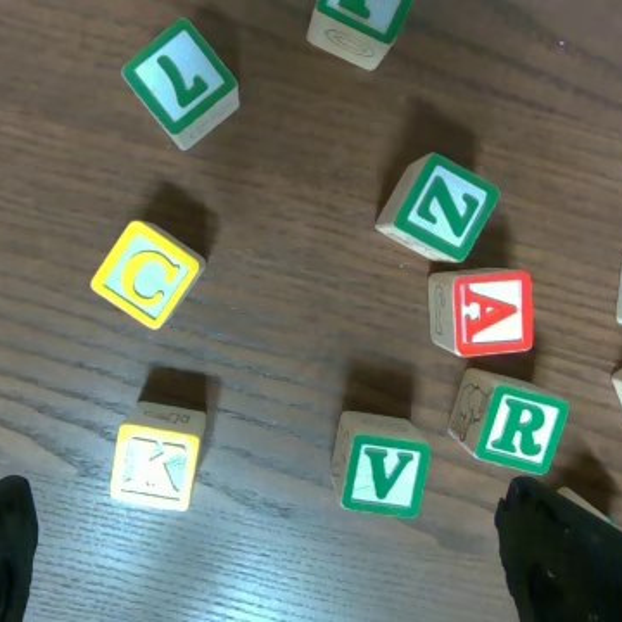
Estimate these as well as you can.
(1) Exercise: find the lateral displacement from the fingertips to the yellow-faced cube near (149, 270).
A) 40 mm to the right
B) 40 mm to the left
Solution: B
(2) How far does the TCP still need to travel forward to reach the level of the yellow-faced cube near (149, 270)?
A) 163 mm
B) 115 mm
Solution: B
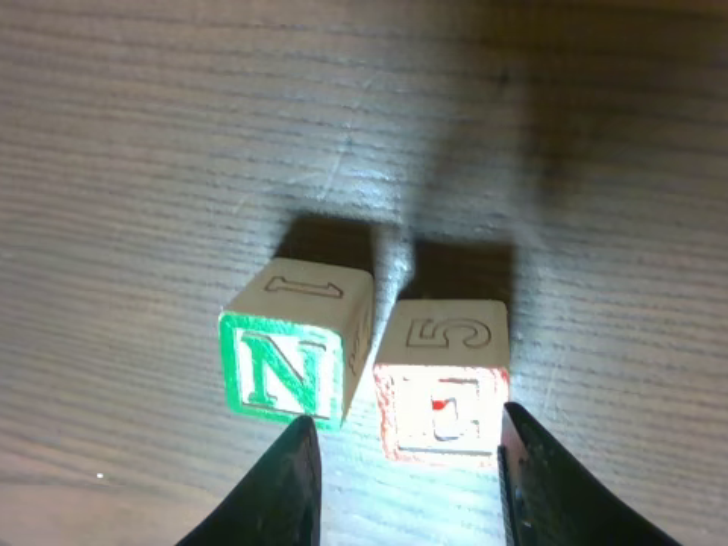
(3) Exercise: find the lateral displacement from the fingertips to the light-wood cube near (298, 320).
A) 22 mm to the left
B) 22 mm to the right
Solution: A
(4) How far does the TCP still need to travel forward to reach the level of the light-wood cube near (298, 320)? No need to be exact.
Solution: 23 mm.
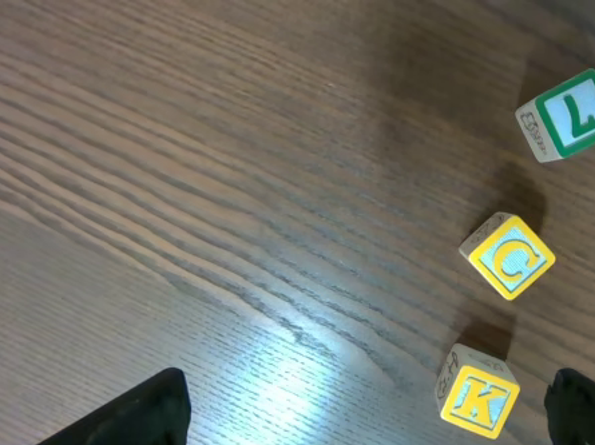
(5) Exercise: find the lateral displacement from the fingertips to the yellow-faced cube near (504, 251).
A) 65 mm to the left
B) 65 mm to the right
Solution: B
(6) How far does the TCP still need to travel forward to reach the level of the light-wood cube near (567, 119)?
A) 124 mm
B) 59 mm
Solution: A
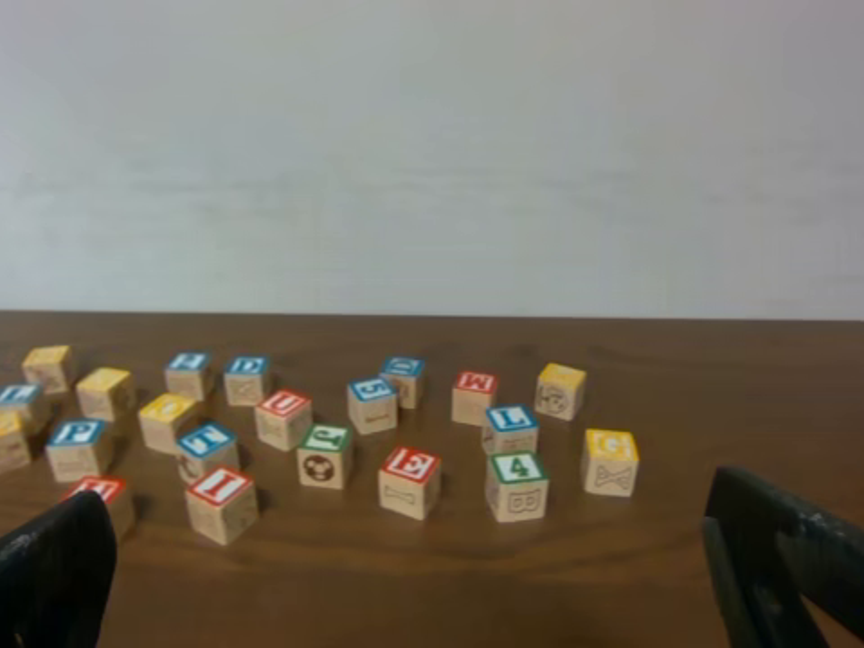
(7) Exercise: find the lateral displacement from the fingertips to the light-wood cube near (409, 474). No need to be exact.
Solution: 8 mm to the right.
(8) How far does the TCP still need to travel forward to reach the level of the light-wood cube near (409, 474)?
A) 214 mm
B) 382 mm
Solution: A
